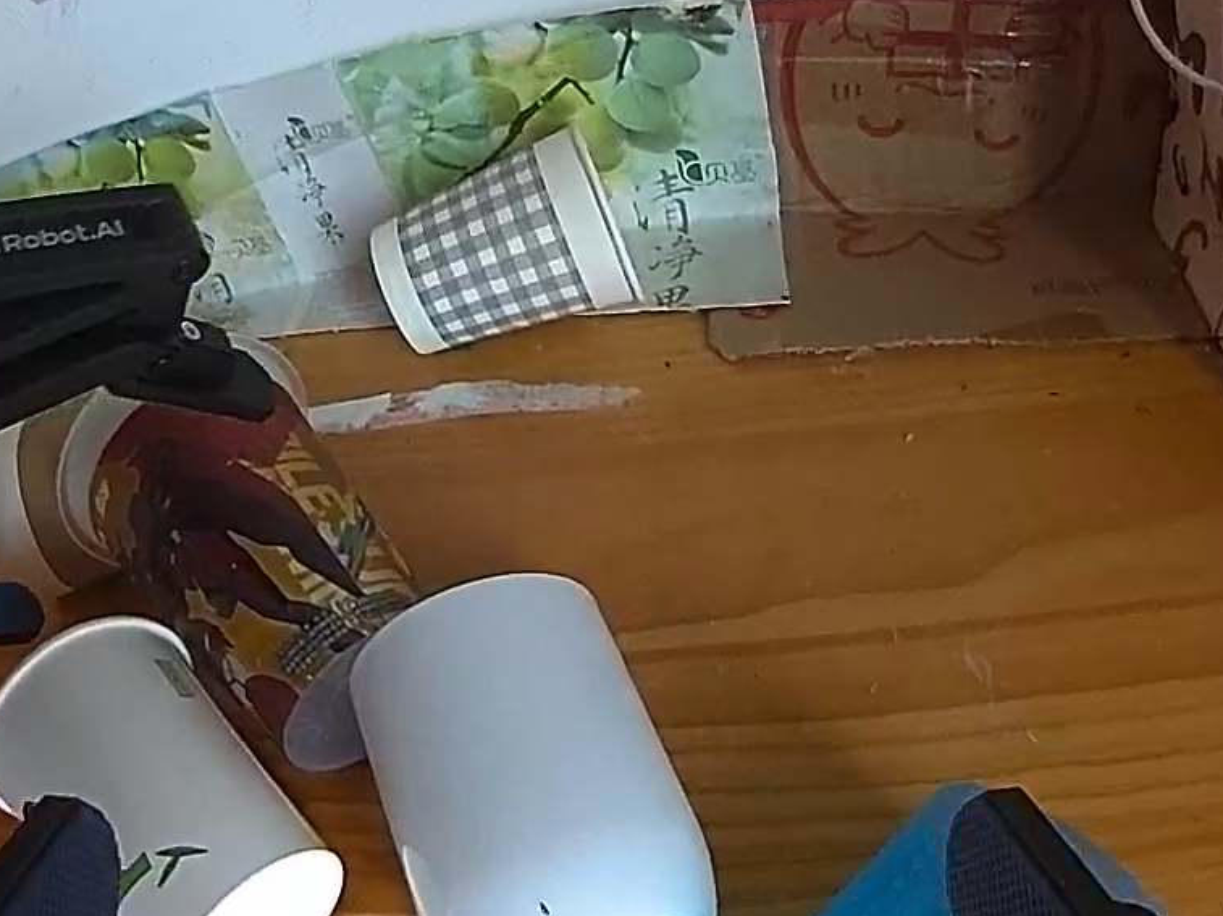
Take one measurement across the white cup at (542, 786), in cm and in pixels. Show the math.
True size: about 6.4 cm
Edges: (391, 839), (663, 744)
Size in pixels = sqrt((663 - 391)^2 + (839 - 744)^2) = 288 px
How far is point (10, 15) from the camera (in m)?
0.34
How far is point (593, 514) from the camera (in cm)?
31.2
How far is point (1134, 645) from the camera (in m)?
0.24
